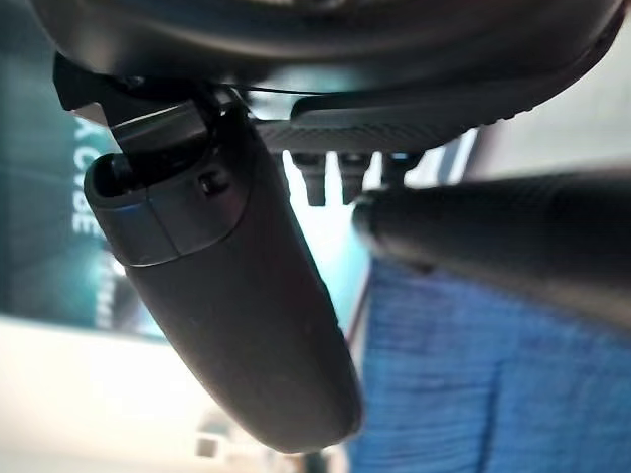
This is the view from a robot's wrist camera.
Does the camera see the spot at pixel 546,402 from a shorter distance than the spot at pixel 424,423? True or false?

False.

Is the spot at pixel 307,112 more distant from the camera than 10 cm? True or false?

False.

What's the z-distance of the spot at pixel 325,381 from the camera, in cm? Reply in plain English.

It's roughly 6.8 cm from the lens.

Tell me the distance between the camera and the spot at pixel 525,345. Report lengths in cm. Reply in plain English.

16.9 cm or so.

Estimate the camera's range to the spot at pixel 245,348. Report lengths in cm. Reply in plain English.

Depth: 6.2 cm.

The spot at pixel 193,44 — depth, in cm? Reply in plain English.

Estimated at 4.6 cm.

